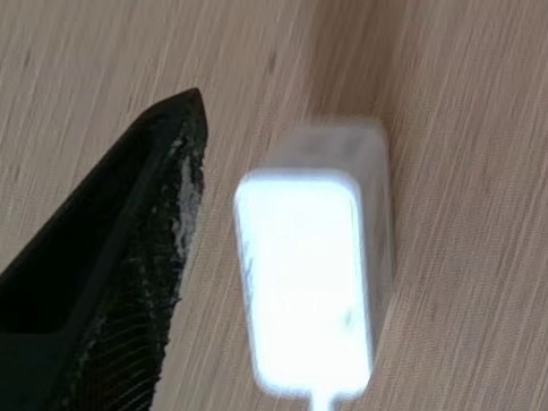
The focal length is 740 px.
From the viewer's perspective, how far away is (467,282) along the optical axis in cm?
20.4

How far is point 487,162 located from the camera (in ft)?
0.66

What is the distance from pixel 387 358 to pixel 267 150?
0.07 metres

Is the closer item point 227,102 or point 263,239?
point 263,239

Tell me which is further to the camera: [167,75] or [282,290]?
[167,75]

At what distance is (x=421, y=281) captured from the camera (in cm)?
20.8

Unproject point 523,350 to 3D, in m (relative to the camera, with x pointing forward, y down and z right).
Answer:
(0.200, 0.041, 0.070)

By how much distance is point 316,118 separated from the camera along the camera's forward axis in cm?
21.5

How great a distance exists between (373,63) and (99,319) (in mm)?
147

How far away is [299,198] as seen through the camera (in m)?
0.15

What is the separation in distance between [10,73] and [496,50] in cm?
15.1

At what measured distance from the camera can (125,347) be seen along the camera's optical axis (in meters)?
0.09

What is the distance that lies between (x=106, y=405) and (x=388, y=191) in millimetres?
131

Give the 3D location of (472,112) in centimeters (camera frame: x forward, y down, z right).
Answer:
(20.1, -2.6, 5.6)

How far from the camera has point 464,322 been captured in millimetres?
205

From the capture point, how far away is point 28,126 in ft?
0.80

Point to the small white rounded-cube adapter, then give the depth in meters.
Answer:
(316, 258), 0.156 meters

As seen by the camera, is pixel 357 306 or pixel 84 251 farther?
pixel 357 306
